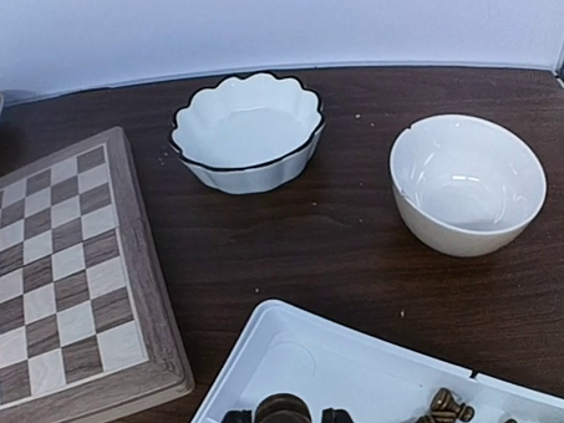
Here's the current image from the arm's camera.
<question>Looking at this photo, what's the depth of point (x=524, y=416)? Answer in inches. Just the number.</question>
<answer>8.4</answer>
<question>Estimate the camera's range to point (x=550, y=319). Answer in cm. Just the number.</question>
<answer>26.1</answer>
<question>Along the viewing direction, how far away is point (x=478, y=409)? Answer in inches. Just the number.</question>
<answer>8.9</answer>
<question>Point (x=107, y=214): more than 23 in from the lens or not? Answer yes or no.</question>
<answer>no</answer>
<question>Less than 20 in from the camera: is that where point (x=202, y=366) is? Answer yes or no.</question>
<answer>yes</answer>
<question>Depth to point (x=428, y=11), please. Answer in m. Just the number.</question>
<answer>0.452</answer>
